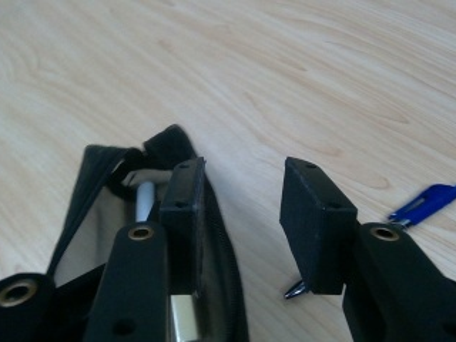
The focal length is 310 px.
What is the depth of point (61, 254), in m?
0.139
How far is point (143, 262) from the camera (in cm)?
6.2
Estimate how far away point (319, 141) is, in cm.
24.9
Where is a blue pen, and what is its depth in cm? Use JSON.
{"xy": [426, 201], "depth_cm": 20.8}
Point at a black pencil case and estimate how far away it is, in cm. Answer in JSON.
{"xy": [126, 235], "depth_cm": 7.0}
